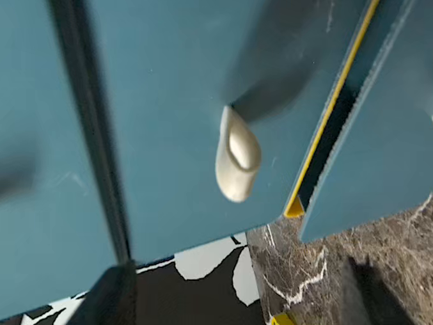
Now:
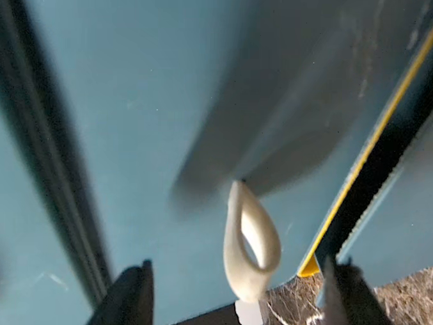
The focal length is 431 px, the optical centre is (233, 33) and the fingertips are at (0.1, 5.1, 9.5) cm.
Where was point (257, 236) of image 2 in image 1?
[244, 148]
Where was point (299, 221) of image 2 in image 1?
[283, 155]
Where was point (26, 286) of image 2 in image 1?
[54, 184]
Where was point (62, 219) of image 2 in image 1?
[86, 123]
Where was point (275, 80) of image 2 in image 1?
[257, 6]
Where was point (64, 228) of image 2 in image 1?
[87, 132]
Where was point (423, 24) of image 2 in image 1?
out of view
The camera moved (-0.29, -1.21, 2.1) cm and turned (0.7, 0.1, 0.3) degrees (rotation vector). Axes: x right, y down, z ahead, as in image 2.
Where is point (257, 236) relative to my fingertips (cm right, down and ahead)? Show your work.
Same point in image 1: (244, 148)
Lens distortion: small
Corrected for the turn = (244, 148) rotated by (-0.7, -0.1, -0.3) degrees = (244, 154)
Shift in y = 154 - 236 = -82 px
Pixels from centre = 154 - 33 = 121 px
Depth = (focal length × move down - pixels from centre × move ahead) / shift = (431 × (-1.21) - 121 × 2.1) / (-82) = (-521.51 - 254.1) / (-82) = -775.61 / (-82) = 9.5 cm
Right of the camera ≈ 0.5 cm
Down from the camera ≈ 4.2 cm
From the fingertips = (right, down, depth) - fingertips = (0.5, 4.2, 9.5) - (0.1, 5.1, 9.5) = (0.4, -0.9, 0.0) cm
Between the fingers? yes
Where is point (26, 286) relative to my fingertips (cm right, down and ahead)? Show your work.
Same point in image 1: (54, 184)
Lens distortion: small
Corrected for the turn = (54, 184) rotated by (-0.7, -0.1, -0.3) degrees = (53, 191)
Shift in y = 191 - 286 = -95 px
Pixels from centre = 191 - 33 = 158 px
Depth = (focal length × move down - pixels from centre × move ahead) / shift = (431 × (-1.21) - 158 × 2.1) / (-95) = (-521.51 - 331.8) / (-95) = -853.31 / (-95) = 9.0 cm
Right of the camera ≈ -4.3 cm
Down from the camera ≈ 4.9 cm
From the fingertips = (right, down, depth) - fingertips = (-4.3, 4.9, 9.0) - (0.1, 5.1, 9.5) = (-4.4, -0.2, -0.5) cm
Between the fingers? maybe
